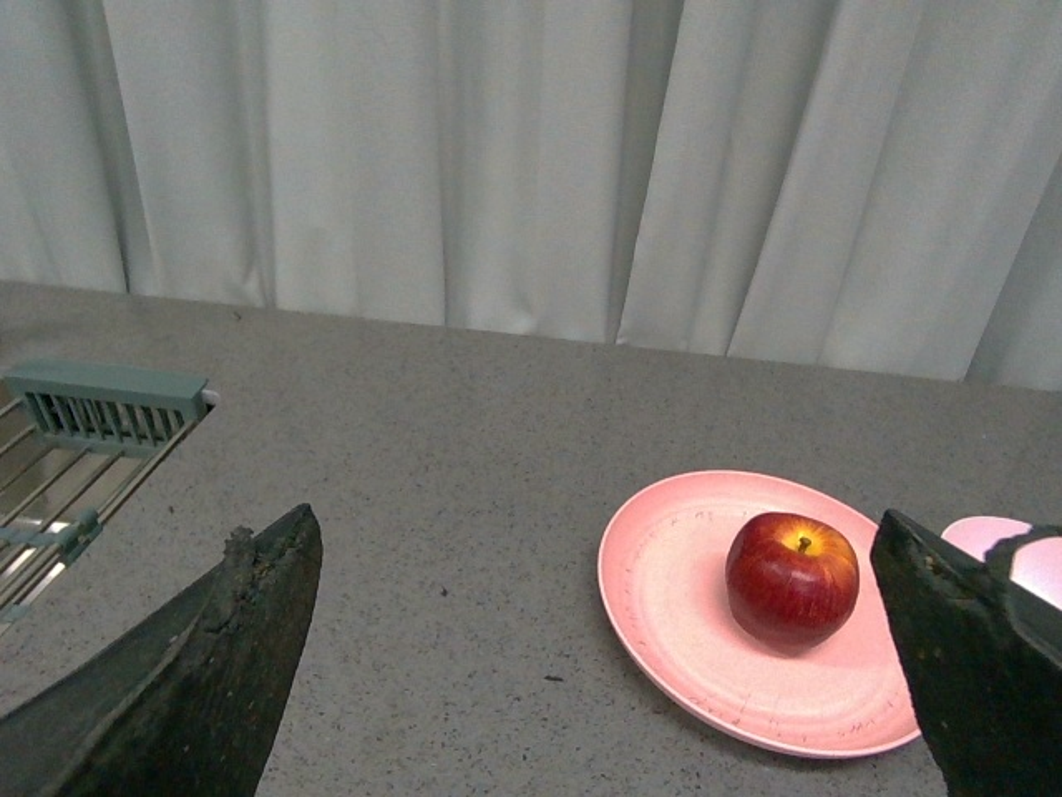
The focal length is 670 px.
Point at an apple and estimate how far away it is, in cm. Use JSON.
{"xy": [790, 563], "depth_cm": 38.7}
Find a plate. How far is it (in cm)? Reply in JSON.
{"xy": [835, 701], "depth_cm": 39.2}
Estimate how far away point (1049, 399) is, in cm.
73.1
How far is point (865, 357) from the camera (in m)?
0.74
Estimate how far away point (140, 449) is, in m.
0.63
